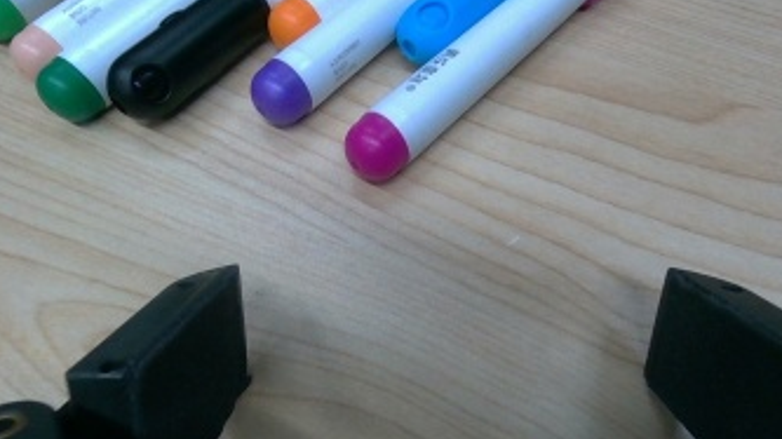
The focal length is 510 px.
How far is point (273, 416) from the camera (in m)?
0.099
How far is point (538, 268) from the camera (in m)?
0.113
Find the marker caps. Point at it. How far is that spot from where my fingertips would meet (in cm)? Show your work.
Where the fingertips would meet: at (436, 304), depth ~ 11.2 cm
Marker caps: at (374, 144), depth ~ 11.4 cm
Ahead = object depth - fingertip depth = 11.4 - 11.2 = 0.2 cm
Right of the fingertips ~ -1.4 cm
Down from the fingertips ~ -3.5 cm
Total distance = sqrt(ahead**2 + right**2 + down**2) = sqrt(0.2**2 + (-1.4)**2 + (-3.5)**2) = 3.8 cm
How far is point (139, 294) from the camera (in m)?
0.111
